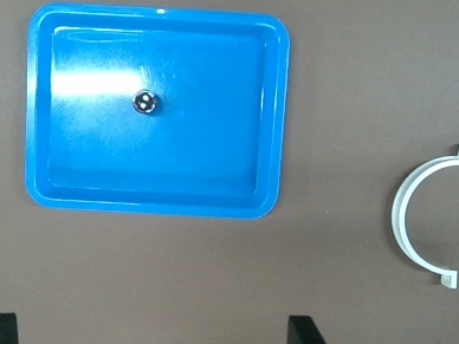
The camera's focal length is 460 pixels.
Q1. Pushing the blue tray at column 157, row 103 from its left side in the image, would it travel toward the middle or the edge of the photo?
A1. the middle

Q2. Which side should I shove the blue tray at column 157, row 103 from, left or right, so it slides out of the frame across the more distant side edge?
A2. left

